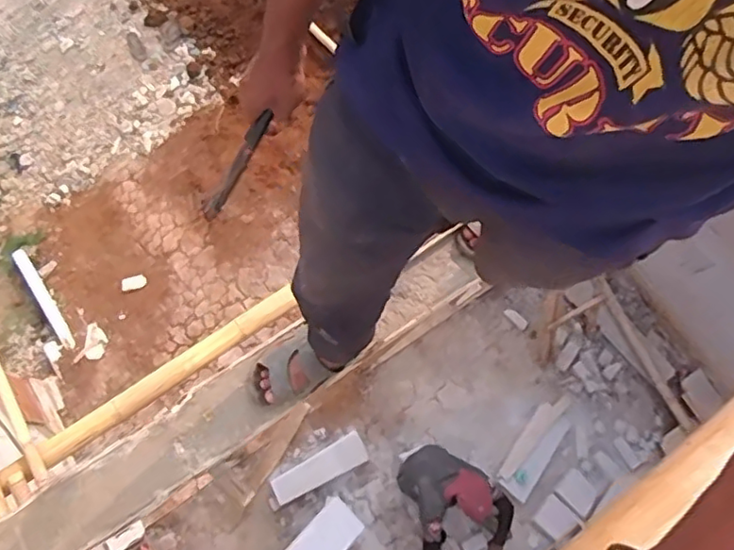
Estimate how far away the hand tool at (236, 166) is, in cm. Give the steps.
Opposite edges: (271, 110), (205, 219)
Real span parallel to the image plane ≈ 15.2 cm
Span in pixels = √((271 - 205)² + (219 - 110)²) = 127 px
Focal length ≈ 610 px
Distance = focal length × real span / span in pixels = 610 × 15.2 / 127 = 73.0 cm
